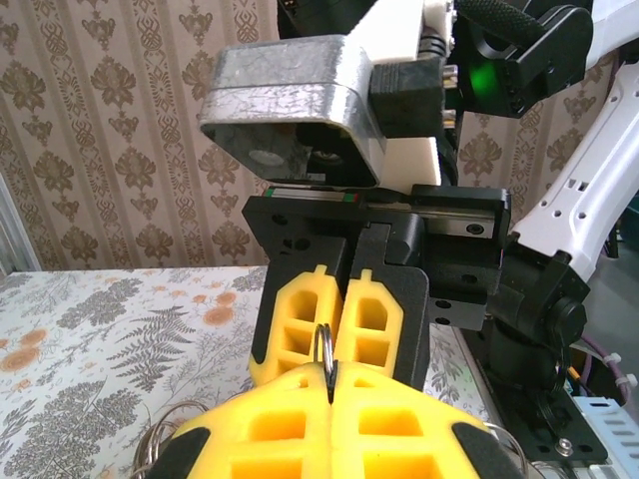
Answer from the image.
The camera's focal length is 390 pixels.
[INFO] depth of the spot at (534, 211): 34.6cm.
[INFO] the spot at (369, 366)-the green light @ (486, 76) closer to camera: The spot at (369, 366).
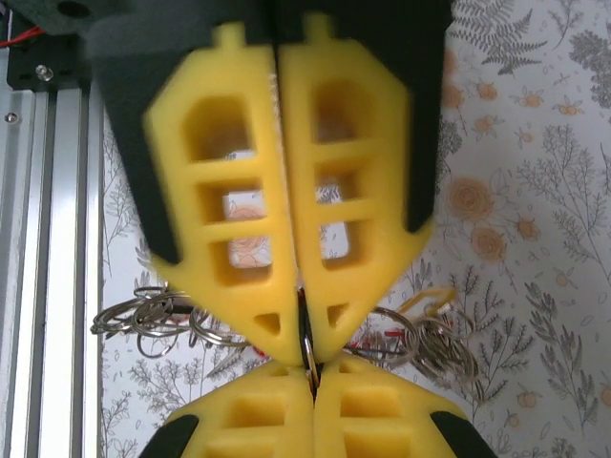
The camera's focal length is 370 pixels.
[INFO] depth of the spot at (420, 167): 6.4cm.
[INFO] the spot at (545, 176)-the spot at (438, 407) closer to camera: The spot at (438, 407).
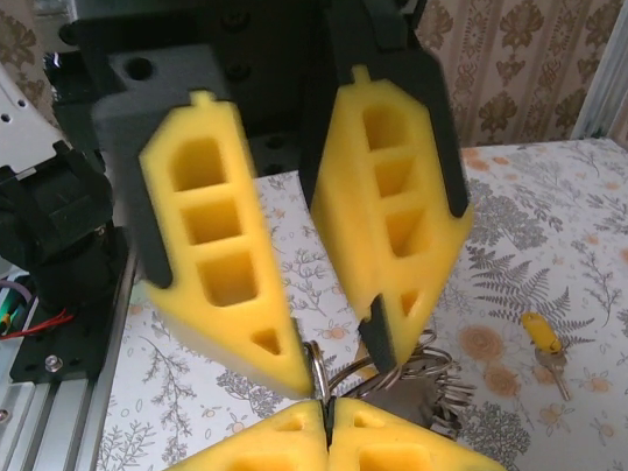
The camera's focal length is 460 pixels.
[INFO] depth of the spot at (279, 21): 10.8cm.
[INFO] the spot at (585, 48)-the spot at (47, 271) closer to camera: The spot at (47, 271).
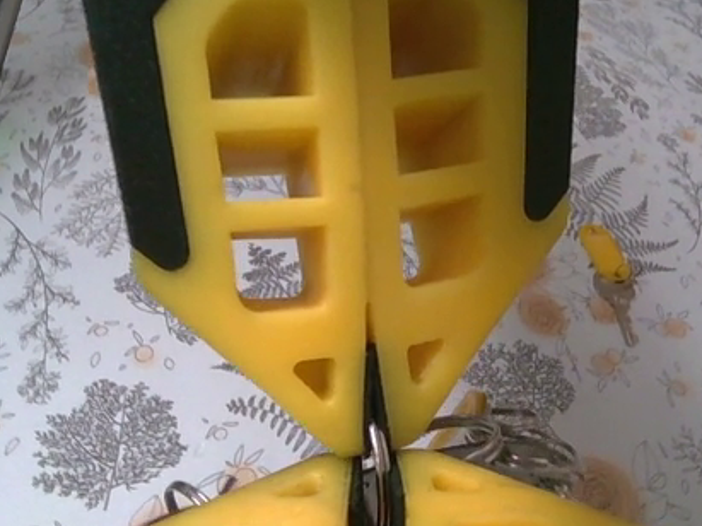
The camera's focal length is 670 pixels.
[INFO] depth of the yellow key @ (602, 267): 41.0cm.
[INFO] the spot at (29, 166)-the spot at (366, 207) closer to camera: The spot at (366, 207).
